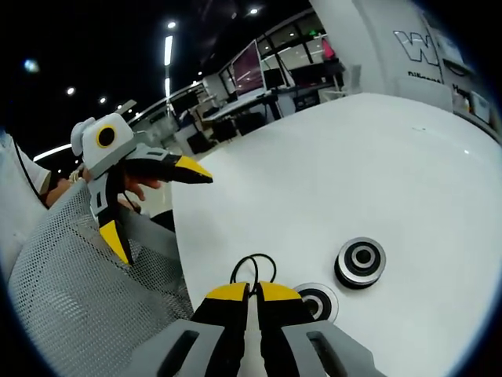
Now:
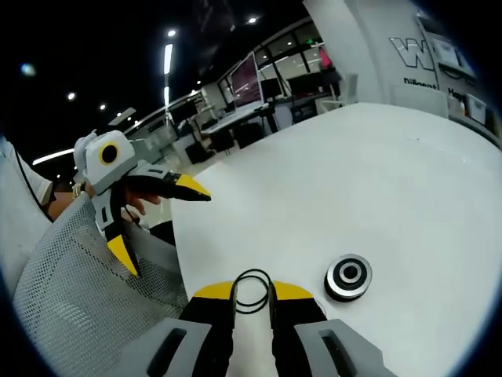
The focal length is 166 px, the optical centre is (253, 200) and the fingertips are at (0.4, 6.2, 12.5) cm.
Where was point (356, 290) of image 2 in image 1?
[369, 276]
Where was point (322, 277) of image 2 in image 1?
[333, 262]
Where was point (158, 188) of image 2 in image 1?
[158, 172]
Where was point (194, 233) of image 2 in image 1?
[196, 219]
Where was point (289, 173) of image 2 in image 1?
[293, 157]
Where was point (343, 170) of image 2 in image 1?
[349, 154]
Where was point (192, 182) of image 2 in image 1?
[193, 164]
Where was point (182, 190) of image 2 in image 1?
[182, 172]
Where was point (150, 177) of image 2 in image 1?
[149, 159]
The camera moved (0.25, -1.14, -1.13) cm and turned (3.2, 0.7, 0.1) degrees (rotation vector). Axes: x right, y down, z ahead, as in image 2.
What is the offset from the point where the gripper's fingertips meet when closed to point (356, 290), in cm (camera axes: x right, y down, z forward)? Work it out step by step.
Same point in image 1: (369, 276)
Lens distortion: too large to triangulate
Depth by eye: about 9.8 cm
Right of the camera: about 8.2 cm
Down from the camera: about 7.2 cm
Offset = (right, down, depth) - fingertips = (8.2, 7.2, 9.8) - (0.4, 6.2, 12.5) = (7.8, 1.0, -2.7) cm
Between the fingers? no
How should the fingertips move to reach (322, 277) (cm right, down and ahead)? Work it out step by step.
Same point in image 1: (333, 262)
Lens distortion: large, but it mostly cancels out here
Without the rotation = (333, 262) rotated by (-3.2, -0.7, -0.1) degrees = (332, 272)
Disparity in x = 332 - 322 = 10 px
Pixels from centre = 332 - 253 = 79 px
Depth = (focal length * move right - pixels from centre * move ahead) / disparity = (166 * 0.25 - 79 * (-1.13)) / 10 = (41.5 - (-89.27)) / 10 = 130.77 / 10 = 13.1 cm
Right of the camera: about 6.4 cm
Down from the camera: about 7.1 cm
Offset = (right, down, depth) - fingertips = (6.4, 7.1, 13.1) - (0.4, 6.2, 12.5) = (6.0, 0.9, 0.6) cm
Between the fingers? no
